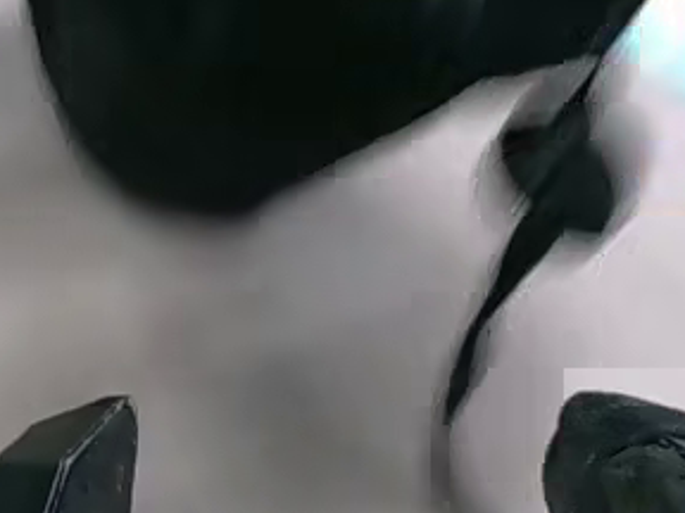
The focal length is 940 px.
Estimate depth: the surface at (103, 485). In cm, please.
Approximately 8.5 centimeters.
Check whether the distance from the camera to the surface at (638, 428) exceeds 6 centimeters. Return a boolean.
True
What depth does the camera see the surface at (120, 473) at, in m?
Approximately 0.097 meters.
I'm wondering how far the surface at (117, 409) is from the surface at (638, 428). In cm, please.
Approximately 5.6 centimeters.
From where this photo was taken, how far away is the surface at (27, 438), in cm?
Approximately 8.4 centimeters.
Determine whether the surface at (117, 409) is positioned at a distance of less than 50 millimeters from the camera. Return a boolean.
False
